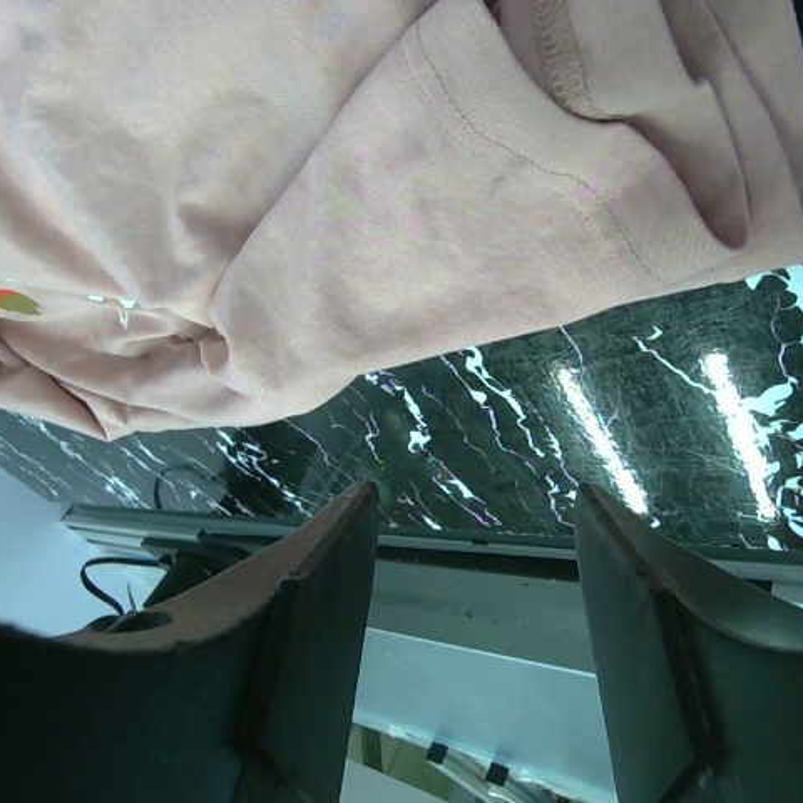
To grasp the cloth @ <219, 209>, the jaws have to slide left.
The forward offset of the cloth @ <219, 209> from the gripper's fingertips along the gripper's pointing direction is 4.7 inches.
